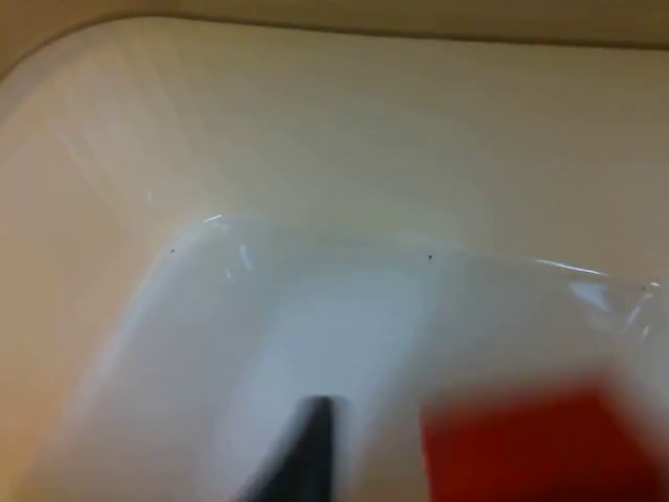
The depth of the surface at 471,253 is 34.2 cm.
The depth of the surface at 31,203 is 27.4 cm.
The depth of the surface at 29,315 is 29.2 cm.
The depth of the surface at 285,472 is 8.7 cm.
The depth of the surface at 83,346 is 32.6 cm.
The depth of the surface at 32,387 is 29.6 cm.
